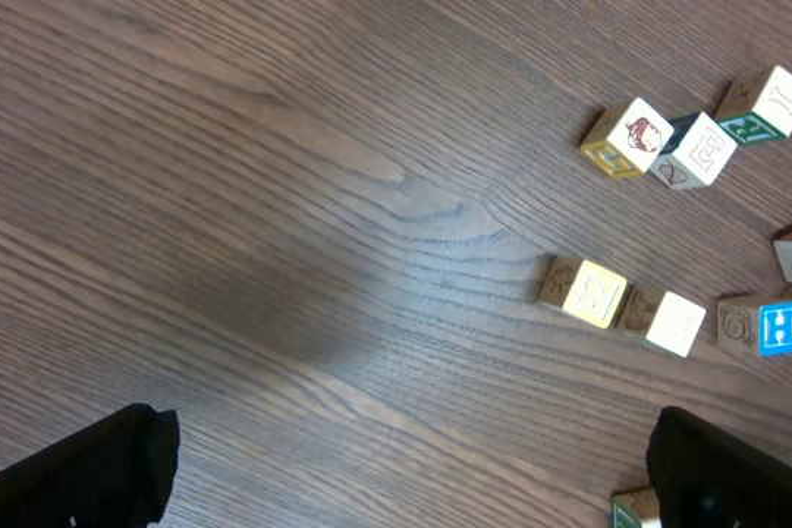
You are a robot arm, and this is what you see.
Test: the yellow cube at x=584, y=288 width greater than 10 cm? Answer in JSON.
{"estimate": false}

